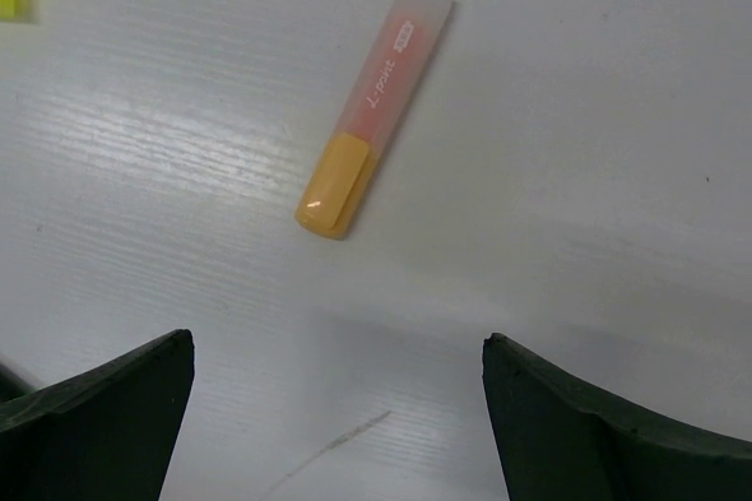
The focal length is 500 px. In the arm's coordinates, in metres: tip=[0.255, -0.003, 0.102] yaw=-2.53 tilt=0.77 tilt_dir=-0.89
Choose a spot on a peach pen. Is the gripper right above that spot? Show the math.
Peach pen: pixel (399, 56)
Going straight down, the gripper lands at: (356, 300)
Offset right in the picture: about 0.019 m
Offset up in the picture: about 0.107 m
Picture right, in the arm's axes = (cos(yaw), sin(yaw)) = (cos(-2.53), sin(-2.53)) = (-0.819, -0.574)
Picture up, in the arm's axes = (-sin(yaw), cos(yaw)) = (0.574, -0.819)
Move = offset right * picture right + offset up * picture up = 0.019 * (-0.819, -0.574) + 0.107 * (0.574, -0.819) = (0.046, -0.099) m
Goal = tip + move = (0.255, -0.003) + (0.046, -0.099) = (0.301, -0.102) m
Distance to move = sqrt(0.046^2 + (-0.099)^2) = 0.109 m
Lined up (within 0.02 m)? 0.109 >= 0.02, so no
